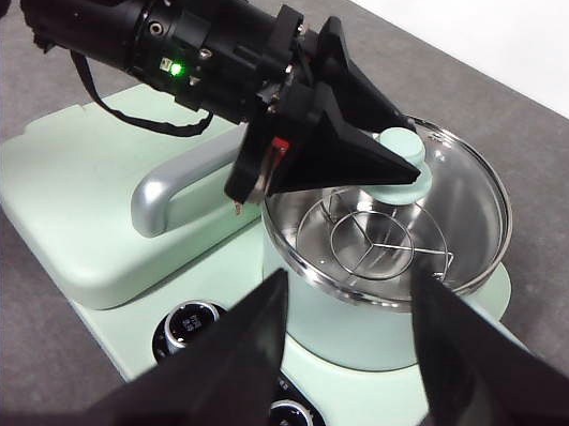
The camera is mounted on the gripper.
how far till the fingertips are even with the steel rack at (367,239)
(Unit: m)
0.220 meters.
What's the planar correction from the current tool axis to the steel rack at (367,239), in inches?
Right by 0.5 inches, then down by 4.4 inches.
